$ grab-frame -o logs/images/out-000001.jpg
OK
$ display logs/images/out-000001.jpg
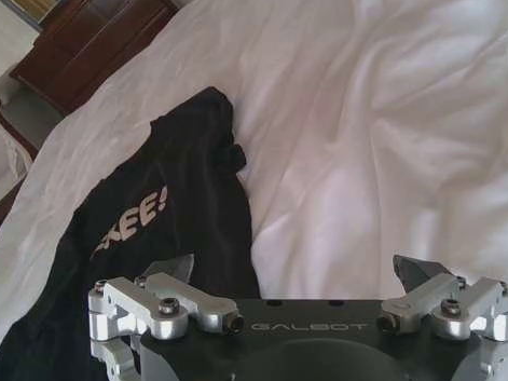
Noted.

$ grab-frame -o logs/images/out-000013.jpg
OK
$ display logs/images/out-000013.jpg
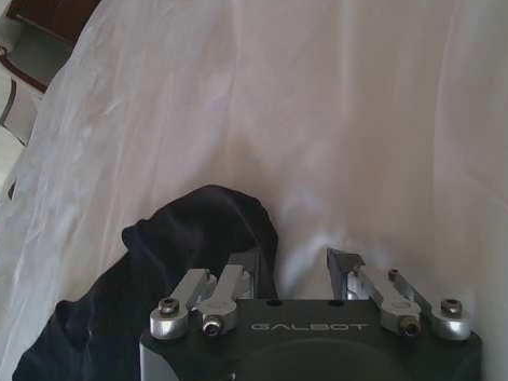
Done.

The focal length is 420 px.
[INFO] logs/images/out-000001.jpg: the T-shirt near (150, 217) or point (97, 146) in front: The T-shirt near (150, 217).
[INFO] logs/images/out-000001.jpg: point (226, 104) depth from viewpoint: 675 mm.
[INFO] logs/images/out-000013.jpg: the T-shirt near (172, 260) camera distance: 331 mm.
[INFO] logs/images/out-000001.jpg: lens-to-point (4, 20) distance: 3135 mm.
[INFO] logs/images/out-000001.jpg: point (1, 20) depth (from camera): 3130 mm.
